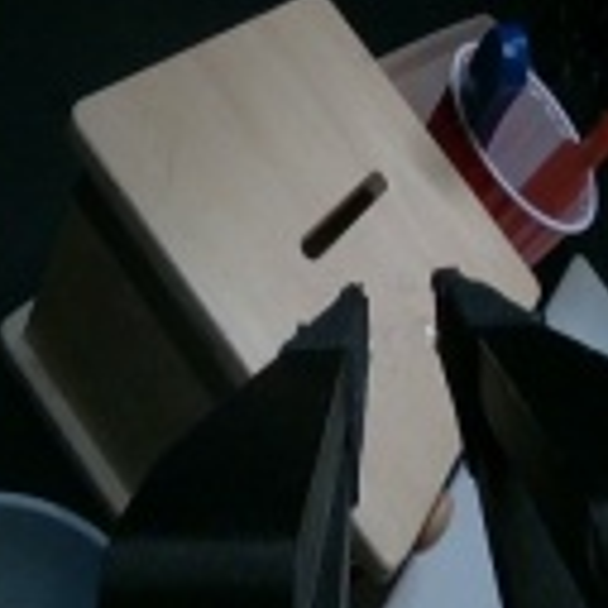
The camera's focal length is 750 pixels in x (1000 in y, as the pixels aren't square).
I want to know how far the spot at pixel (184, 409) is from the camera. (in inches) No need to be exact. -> The camera is 12 inches from the spot at pixel (184, 409).
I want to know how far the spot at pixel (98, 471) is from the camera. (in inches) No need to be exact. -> The camera is 13 inches from the spot at pixel (98, 471).
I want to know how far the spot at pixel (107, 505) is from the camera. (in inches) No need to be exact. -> The camera is 13 inches from the spot at pixel (107, 505).
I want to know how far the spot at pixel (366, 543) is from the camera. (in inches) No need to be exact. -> The camera is 10 inches from the spot at pixel (366, 543).
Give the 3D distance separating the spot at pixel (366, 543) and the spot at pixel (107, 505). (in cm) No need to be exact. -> About 12 centimeters apart.
